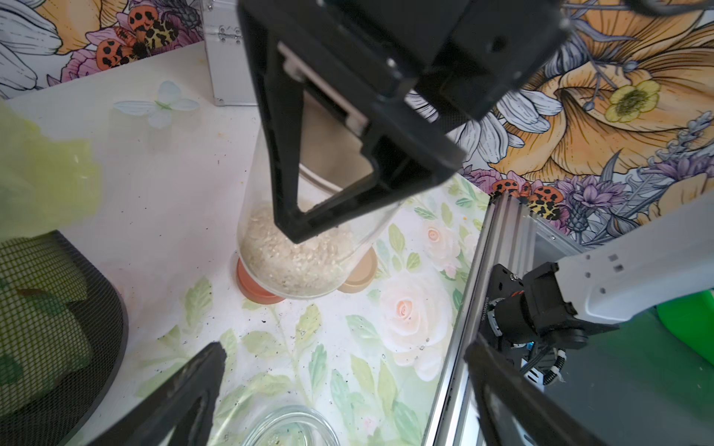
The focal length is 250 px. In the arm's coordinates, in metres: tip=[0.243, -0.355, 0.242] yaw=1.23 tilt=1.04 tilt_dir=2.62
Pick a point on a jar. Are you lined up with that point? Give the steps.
Jar: pixel (303, 270)
Where the gripper would land if lowered straight down: (288, 372)
Gap right in the image ≈ -0.015 m (measured in the arm's xy plane; from this camera angle, the point appears right of the landing spot)
Gap up in the image ≈ 0.050 m
Image right, in the arm's axes = (cos(yaw), sin(yaw)) = (cos(1.23), sin(1.23)) = (0.334, 0.942)
Image up, in the arm's axes = (-sin(yaw), cos(yaw)) = (-0.942, 0.334)
Move = gap right · image right + gap up · image up = -0.015 · (0.334, 0.942) + 0.050 · (-0.942, 0.334) = (-0.052, 0.003) m
New position = tip + move = (0.243, -0.355) + (-0.052, 0.003) = (0.191, -0.352) m
Length of the move = √((-0.052)² + 0.003²) = 0.052 m
Lined up (within 0.02 m)? 0.052 ≥ 0.02, so no
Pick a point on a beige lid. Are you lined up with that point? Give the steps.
Beige lid: pixel (360, 277)
Where the gripper would land if lowered straight down: (288, 372)
Gap right in the image ≈ 0.086 m
Gap up in the image ≈ 0.109 m
Image right, in the arm's axes = (cos(yaw), sin(yaw)) = (cos(1.23), sin(1.23)) = (0.334, 0.942)
Image up, in the arm's axes = (-sin(yaw), cos(yaw)) = (-0.942, 0.334)
Move = gap right · image right + gap up · image up = 0.086 · (0.334, 0.942) + 0.109 · (-0.942, 0.334) = (-0.074, 0.117) m
New position = tip + move = (0.243, -0.355) + (-0.074, 0.117) = (0.169, -0.238) m
Length of the move = √((-0.074)² + 0.117²) = 0.138 m
Lined up (within 0.02 m)? 0.138 ≥ 0.02, so no
